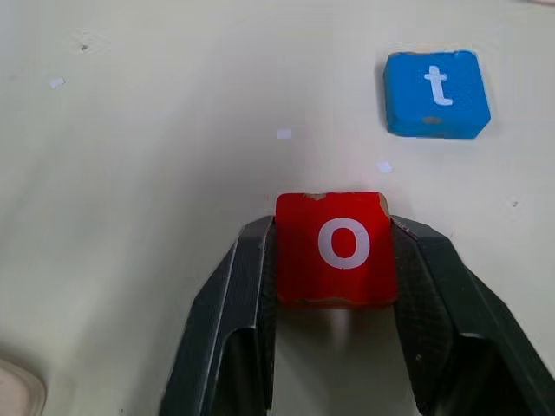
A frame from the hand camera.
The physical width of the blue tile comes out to 3.4 cm.
